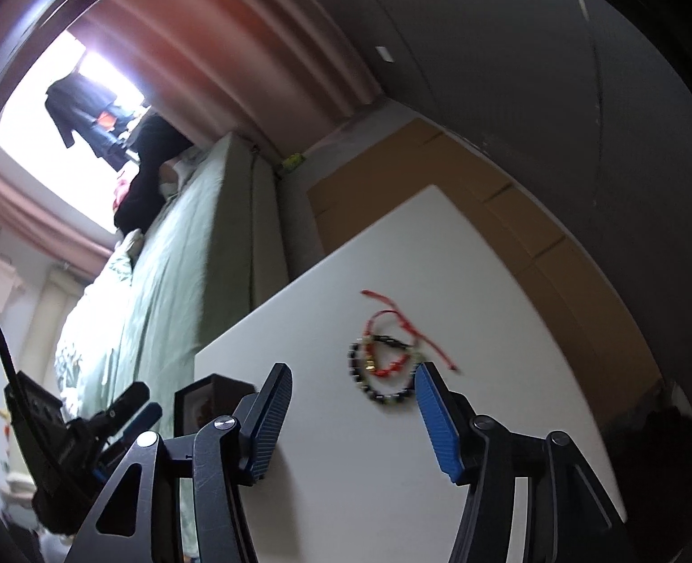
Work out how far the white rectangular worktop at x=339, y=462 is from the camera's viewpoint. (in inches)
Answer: 7.9 inches
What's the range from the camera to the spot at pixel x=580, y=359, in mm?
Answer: 415 millimetres
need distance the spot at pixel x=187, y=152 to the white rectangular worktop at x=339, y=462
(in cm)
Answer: 170.0 centimetres
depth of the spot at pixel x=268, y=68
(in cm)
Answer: 104.8 centimetres
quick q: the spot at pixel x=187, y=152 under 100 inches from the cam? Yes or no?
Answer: yes
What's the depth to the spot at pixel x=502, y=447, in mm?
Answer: 59 millimetres
